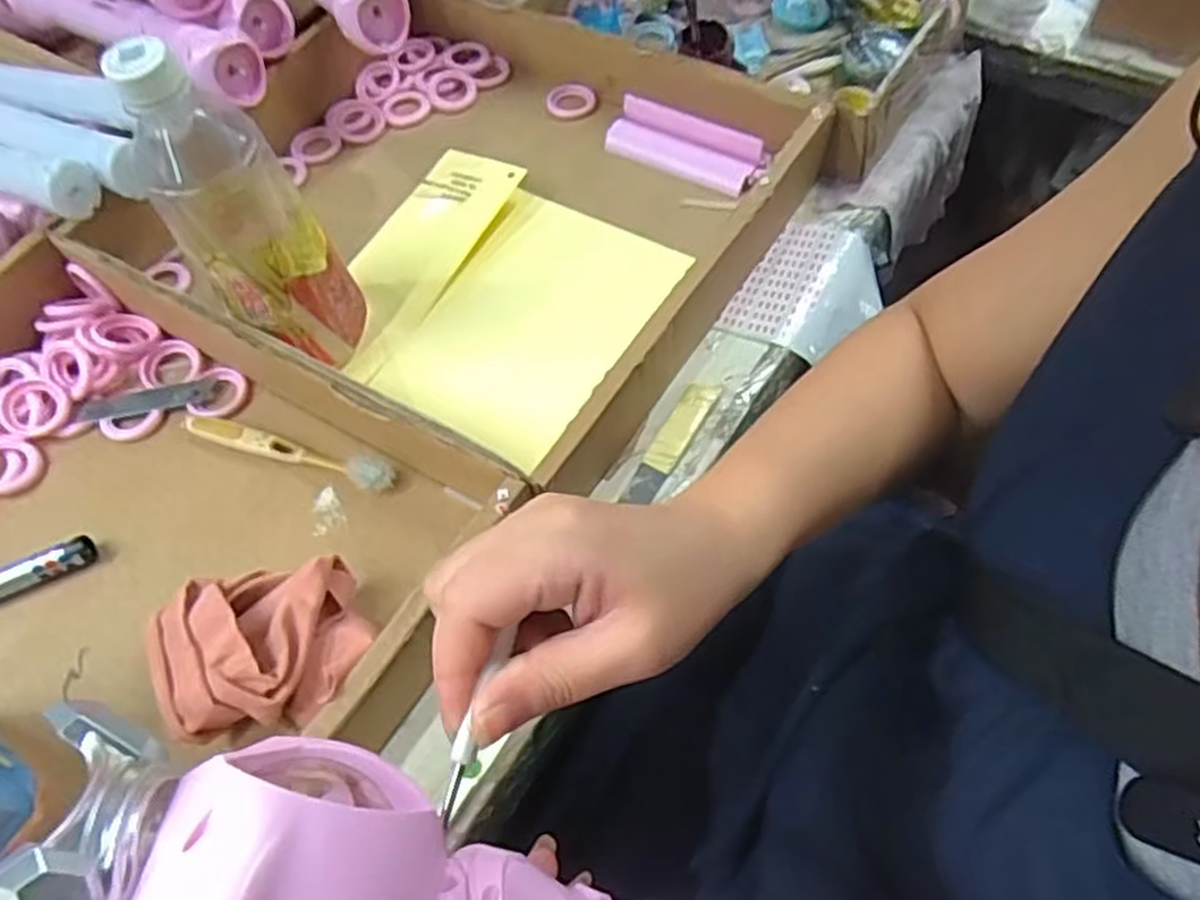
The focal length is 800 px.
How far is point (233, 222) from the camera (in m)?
0.395
